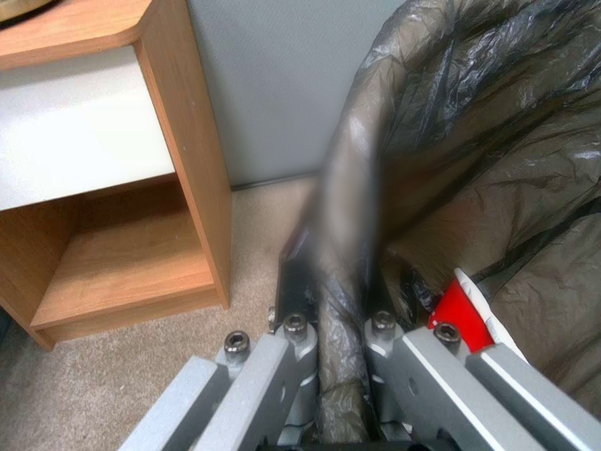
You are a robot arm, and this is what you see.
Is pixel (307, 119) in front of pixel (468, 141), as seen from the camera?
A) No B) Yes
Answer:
A
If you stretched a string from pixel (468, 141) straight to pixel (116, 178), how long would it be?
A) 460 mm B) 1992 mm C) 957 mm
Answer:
A
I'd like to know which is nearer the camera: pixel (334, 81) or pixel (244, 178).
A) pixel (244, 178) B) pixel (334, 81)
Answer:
B
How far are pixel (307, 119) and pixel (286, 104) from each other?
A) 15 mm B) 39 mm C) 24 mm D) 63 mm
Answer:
D
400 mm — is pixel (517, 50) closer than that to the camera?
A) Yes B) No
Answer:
A
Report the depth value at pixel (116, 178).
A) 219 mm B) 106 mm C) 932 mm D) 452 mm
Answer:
D
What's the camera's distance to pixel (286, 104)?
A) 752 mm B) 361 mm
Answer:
A
